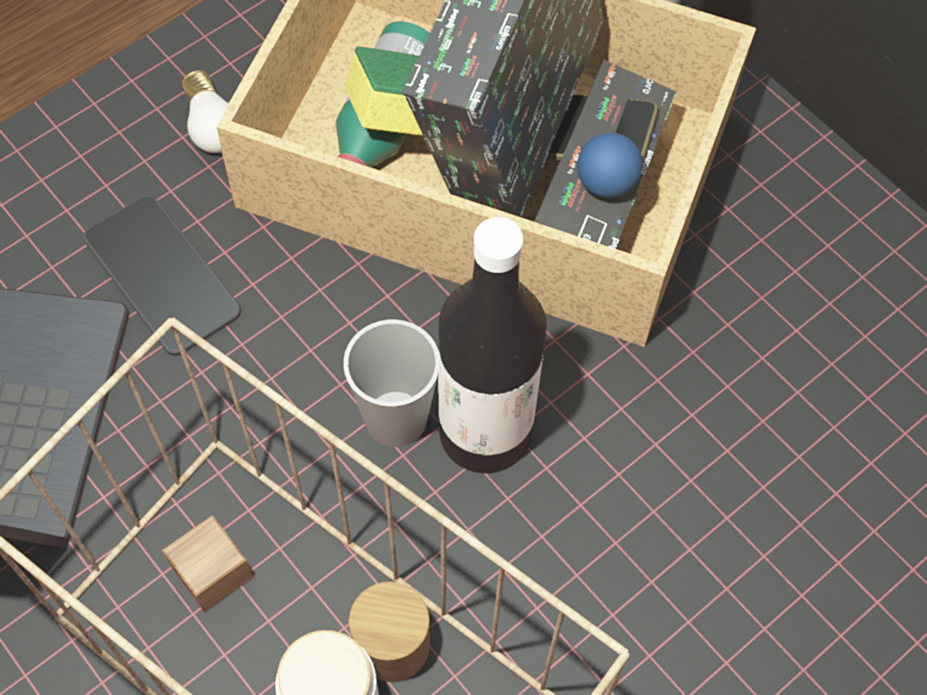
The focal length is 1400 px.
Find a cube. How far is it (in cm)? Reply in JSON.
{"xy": [208, 563], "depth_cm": 104.8}
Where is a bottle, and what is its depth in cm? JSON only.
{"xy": [490, 357], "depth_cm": 95.7}
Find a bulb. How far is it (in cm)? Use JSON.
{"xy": [204, 110], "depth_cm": 123.3}
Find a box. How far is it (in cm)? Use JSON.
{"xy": [499, 91], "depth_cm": 102.8}
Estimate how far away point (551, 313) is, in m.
1.196
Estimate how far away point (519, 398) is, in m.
1.018
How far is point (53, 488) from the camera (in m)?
1.109
